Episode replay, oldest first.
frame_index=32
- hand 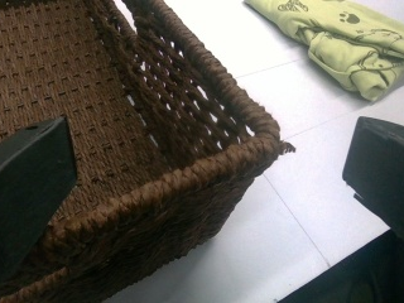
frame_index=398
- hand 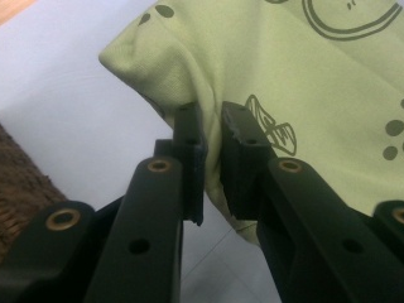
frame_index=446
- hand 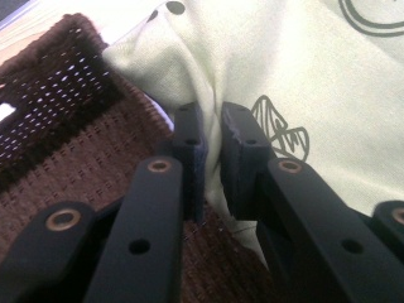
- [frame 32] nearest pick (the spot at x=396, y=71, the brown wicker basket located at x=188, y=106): the brown wicker basket located at x=188, y=106
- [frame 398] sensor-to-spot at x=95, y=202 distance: 9.5 inches
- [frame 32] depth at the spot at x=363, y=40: 12.4 inches
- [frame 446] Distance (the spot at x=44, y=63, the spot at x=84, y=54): 1.4 inches
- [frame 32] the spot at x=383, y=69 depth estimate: 11.9 inches
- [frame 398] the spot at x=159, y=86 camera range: 4.6 inches
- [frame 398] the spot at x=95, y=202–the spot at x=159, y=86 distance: 6.5 inches
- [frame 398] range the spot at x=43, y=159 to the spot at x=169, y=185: 8.5 inches
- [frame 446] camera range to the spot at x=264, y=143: 3.3 inches
